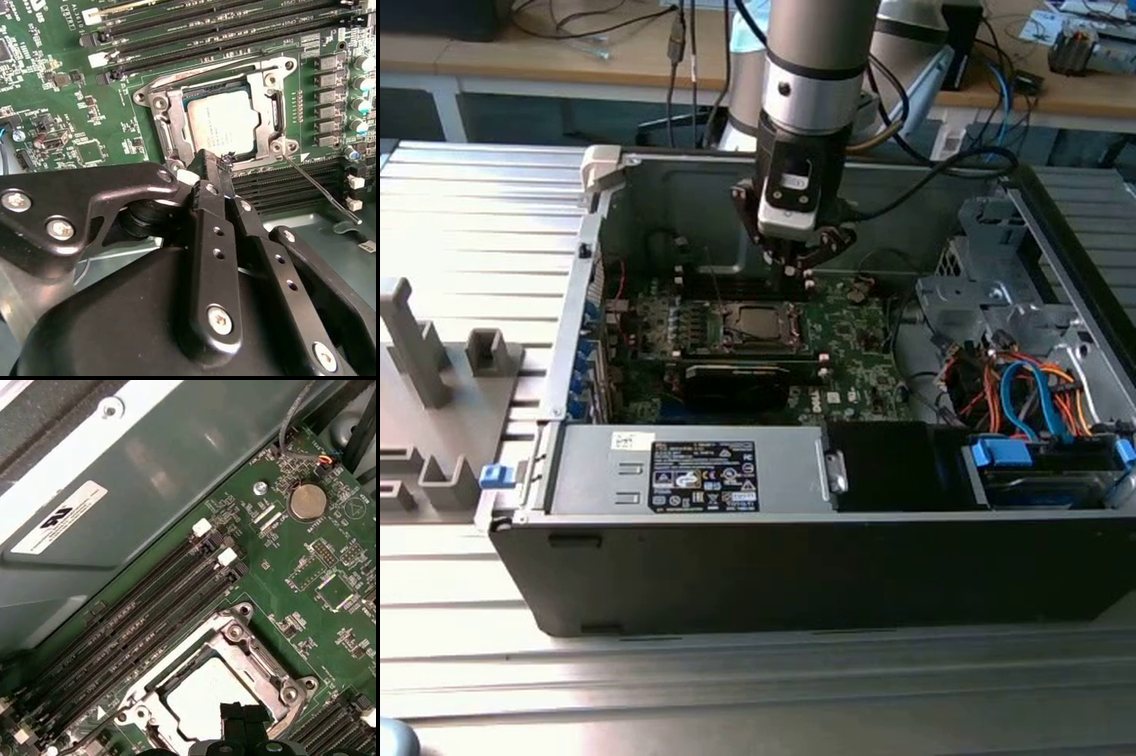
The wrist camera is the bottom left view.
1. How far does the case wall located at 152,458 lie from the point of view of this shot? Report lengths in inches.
About 5.0 in.
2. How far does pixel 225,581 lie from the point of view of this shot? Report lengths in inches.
About 8.5 in.
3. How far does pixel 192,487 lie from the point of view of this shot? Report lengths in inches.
About 7.6 in.
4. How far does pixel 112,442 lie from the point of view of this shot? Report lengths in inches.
About 3.0 in.
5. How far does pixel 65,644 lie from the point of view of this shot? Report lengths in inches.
About 9.1 in.
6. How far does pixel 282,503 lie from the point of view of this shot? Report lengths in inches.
About 8.5 in.
